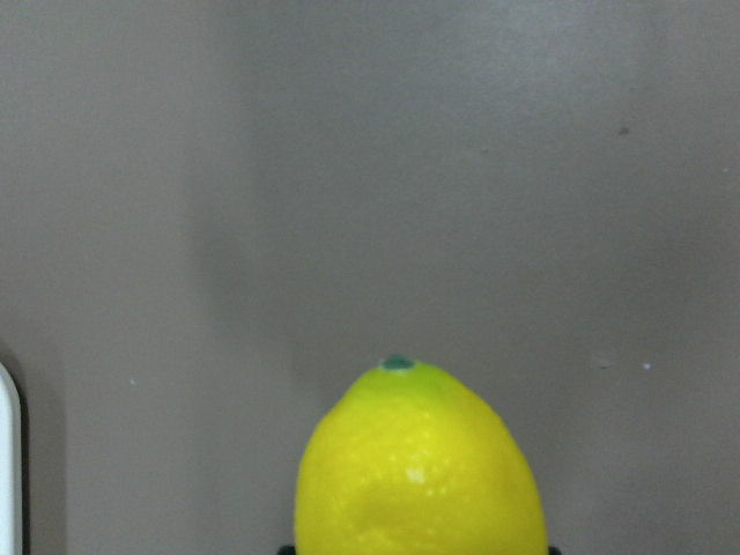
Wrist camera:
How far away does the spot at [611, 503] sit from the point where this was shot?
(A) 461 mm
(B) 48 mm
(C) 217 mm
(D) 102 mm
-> C
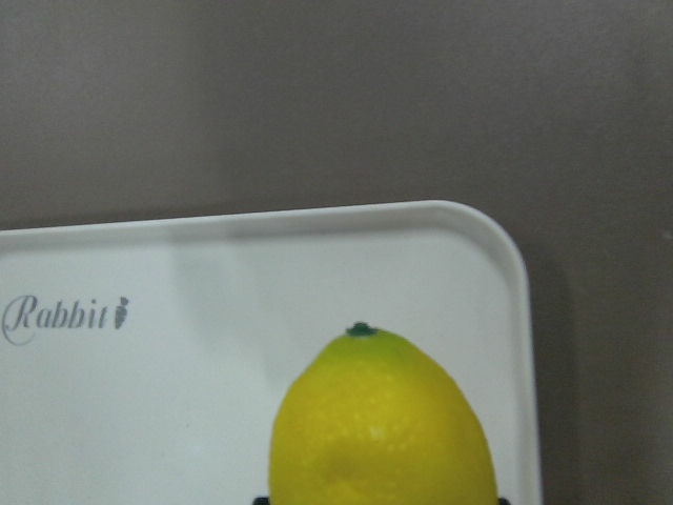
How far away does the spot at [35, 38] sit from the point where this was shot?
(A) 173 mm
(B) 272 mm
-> B
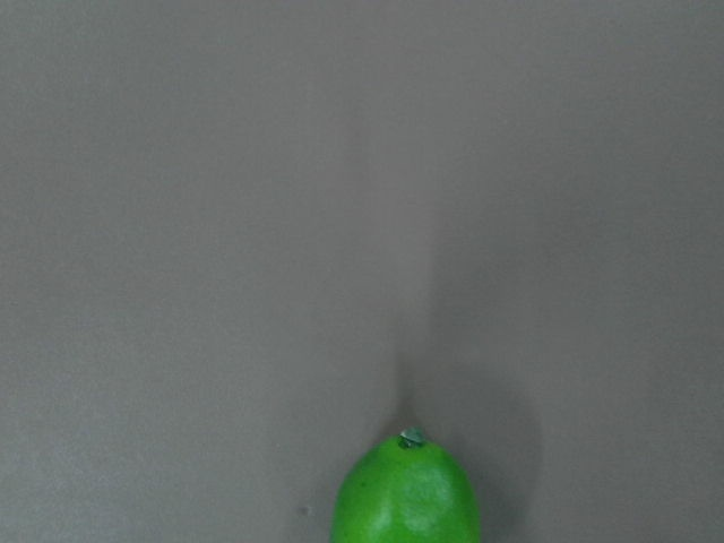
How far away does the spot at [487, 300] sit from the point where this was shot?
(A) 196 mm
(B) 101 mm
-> A
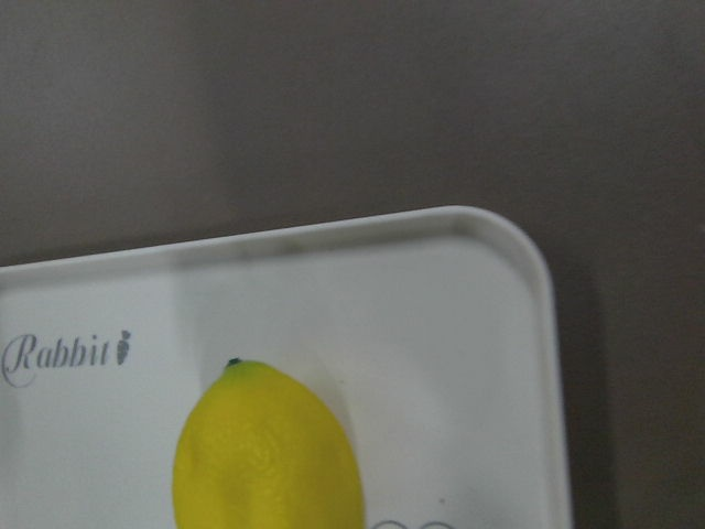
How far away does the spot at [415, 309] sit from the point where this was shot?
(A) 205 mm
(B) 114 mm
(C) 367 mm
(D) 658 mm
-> A
